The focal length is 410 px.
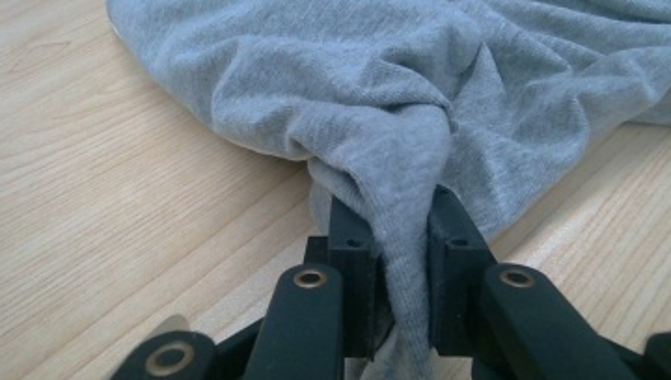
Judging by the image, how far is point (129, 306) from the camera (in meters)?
0.133

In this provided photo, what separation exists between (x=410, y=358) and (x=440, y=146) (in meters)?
0.047

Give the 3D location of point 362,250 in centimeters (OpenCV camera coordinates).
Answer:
(0.5, 1.2, 7.7)

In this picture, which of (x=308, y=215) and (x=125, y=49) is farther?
(x=125, y=49)

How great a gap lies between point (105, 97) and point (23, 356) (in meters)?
0.112

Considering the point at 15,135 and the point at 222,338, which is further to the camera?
the point at 15,135

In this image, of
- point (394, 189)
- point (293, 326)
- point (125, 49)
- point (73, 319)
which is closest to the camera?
point (293, 326)

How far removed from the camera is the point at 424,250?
85mm

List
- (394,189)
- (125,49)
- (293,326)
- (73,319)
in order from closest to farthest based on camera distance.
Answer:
(293,326) < (394,189) < (73,319) < (125,49)

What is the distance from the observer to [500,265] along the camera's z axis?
74 millimetres

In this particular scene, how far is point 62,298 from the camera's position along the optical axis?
0.137 metres

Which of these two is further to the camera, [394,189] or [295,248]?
[295,248]

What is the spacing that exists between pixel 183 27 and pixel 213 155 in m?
0.049

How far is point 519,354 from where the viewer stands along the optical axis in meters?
0.057

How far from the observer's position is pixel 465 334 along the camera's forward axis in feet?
0.256

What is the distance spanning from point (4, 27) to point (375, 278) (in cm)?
26.5

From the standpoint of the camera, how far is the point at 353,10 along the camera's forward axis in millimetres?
123

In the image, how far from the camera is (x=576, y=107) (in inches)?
4.17

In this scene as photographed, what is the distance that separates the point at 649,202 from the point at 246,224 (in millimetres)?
135

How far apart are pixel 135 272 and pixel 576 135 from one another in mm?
144

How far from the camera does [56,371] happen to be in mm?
125

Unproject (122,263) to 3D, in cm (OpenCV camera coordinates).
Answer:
(-7.4, 2.5, 14.2)

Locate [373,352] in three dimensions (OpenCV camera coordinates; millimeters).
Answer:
(8, 34, 83)
